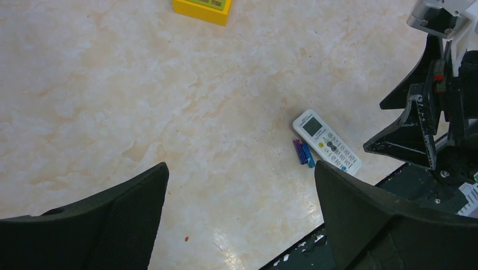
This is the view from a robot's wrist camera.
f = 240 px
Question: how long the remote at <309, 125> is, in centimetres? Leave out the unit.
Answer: 12.9

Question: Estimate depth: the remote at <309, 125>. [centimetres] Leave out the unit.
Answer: 40.6

